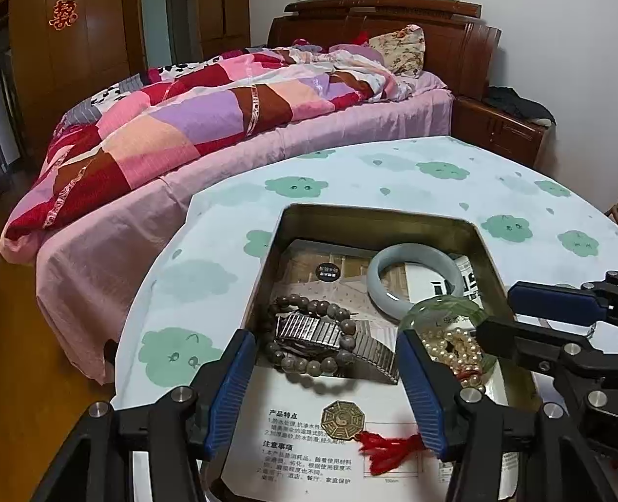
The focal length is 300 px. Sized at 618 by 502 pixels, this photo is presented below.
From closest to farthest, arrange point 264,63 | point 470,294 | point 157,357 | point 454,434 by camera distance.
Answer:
1. point 454,434
2. point 157,357
3. point 470,294
4. point 264,63

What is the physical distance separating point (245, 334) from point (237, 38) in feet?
12.069

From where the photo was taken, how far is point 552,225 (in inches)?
10.55

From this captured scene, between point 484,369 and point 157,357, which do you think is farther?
point 157,357

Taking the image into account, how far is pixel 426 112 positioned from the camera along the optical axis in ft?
4.078

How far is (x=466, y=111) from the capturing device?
1.329 m

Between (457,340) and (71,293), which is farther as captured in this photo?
(71,293)

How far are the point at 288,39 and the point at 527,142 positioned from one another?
2097 millimetres

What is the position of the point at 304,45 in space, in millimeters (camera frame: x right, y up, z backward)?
(-54, 1539, -1869)

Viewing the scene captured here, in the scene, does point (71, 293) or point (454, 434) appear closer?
point (454, 434)

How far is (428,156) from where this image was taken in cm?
37.4

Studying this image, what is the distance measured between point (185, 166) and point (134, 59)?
2530 millimetres

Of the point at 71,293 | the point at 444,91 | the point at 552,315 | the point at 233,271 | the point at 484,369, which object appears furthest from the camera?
the point at 444,91

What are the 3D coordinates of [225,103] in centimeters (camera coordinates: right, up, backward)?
(-24.9, 43.6, -78.7)

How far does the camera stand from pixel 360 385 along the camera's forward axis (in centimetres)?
15.9

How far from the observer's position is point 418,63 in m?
1.376

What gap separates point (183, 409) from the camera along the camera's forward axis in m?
0.069

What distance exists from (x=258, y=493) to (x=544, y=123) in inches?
71.07

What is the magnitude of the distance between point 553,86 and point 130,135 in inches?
79.92

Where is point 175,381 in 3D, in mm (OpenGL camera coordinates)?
(-81, -77, -155)

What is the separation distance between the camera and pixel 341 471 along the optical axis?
118 millimetres

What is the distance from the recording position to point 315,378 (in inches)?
6.37

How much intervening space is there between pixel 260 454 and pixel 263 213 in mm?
211
